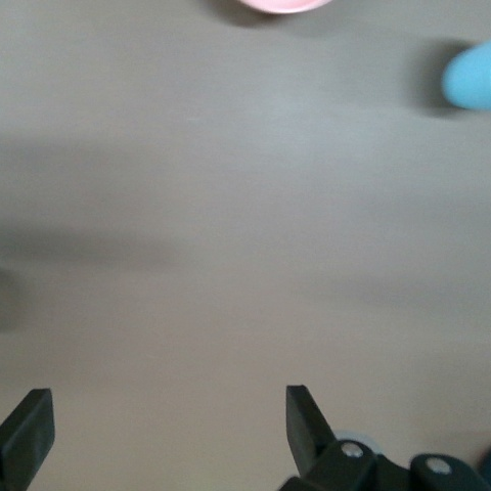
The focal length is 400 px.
Is the blue cup seen at [483, 79] inside 0.2 meters of the manipulator's finger tips?
1: Yes 2: No
2: No
